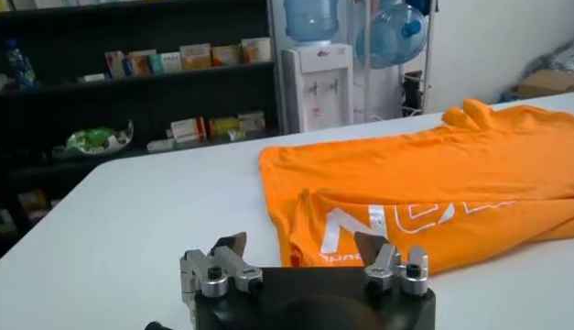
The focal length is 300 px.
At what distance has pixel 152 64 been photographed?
1.554m

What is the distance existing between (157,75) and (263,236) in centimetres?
138.2

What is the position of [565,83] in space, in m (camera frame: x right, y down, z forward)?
(1.681, -0.488, 1.786)

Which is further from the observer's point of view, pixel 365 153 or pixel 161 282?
pixel 365 153

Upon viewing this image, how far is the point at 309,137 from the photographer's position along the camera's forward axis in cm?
54.7

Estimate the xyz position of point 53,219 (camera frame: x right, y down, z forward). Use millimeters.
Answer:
(-290, 68, 373)

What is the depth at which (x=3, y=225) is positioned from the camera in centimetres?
165.6

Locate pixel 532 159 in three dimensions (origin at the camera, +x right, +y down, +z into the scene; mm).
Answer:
(320, -7, 384)

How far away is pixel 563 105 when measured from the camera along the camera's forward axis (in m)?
0.563

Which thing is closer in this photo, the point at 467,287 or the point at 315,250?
the point at 467,287

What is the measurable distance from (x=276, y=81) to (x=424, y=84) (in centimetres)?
80.7

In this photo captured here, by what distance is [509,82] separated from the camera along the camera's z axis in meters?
2.062

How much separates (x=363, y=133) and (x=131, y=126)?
1.539 metres

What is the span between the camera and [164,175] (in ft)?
1.518

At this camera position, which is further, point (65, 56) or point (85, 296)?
point (65, 56)

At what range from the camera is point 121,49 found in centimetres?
157.8

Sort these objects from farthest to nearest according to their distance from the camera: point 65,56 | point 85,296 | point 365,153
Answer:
1. point 65,56
2. point 365,153
3. point 85,296

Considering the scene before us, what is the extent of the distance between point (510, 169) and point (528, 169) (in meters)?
0.020

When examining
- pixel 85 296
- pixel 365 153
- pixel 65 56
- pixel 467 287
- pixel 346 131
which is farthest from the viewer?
pixel 65 56

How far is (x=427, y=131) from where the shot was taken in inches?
19.35

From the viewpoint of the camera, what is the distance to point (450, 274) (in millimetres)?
234

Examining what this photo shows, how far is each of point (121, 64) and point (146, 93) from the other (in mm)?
179

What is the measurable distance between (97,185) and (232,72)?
1350 millimetres
